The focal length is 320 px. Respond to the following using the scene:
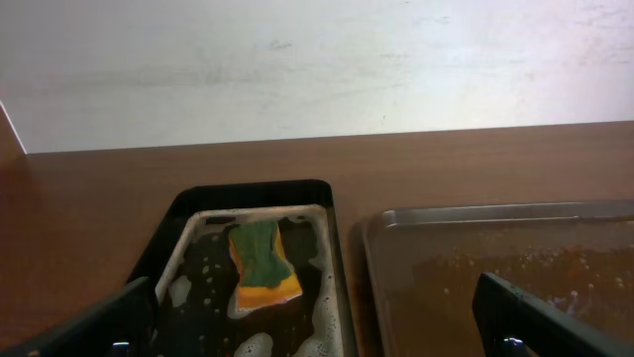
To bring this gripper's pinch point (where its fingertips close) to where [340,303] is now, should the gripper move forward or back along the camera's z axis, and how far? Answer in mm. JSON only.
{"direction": "forward", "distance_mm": 190}

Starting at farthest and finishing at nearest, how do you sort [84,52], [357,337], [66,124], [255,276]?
[66,124] → [84,52] → [255,276] → [357,337]

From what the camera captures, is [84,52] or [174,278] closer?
[174,278]

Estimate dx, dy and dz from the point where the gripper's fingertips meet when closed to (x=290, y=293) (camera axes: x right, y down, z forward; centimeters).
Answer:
(-2.5, 7.1, 20.0)

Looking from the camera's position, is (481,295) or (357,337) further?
(357,337)

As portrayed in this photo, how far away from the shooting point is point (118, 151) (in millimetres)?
603

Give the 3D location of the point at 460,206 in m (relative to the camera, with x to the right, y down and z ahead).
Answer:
(0.182, 0.035, 0.413)

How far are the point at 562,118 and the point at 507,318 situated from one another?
722 mm

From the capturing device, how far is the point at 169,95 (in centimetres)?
57.5

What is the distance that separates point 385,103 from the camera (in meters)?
0.60

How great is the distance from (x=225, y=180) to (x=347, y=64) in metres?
0.29

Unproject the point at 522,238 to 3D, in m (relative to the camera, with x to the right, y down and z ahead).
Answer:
(0.225, 0.065, 0.352)

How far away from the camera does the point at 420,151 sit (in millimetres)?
556

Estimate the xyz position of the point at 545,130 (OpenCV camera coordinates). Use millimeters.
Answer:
(436, -94, 613)

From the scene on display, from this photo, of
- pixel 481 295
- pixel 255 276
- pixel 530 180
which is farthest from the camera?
pixel 530 180

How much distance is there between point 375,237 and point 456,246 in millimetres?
86

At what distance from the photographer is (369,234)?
366mm

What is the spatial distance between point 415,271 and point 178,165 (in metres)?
0.42

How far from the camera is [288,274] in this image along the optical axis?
12.22 inches

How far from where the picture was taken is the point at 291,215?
39.6cm

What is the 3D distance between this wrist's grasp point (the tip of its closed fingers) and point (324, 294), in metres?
0.21

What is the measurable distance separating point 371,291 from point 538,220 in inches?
9.20

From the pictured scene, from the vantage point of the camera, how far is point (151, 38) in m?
0.53

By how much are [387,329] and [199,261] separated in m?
0.20

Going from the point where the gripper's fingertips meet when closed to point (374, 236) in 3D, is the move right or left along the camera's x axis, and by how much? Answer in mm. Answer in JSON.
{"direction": "right", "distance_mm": 65}

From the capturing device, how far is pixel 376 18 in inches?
20.84

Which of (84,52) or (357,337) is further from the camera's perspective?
(84,52)
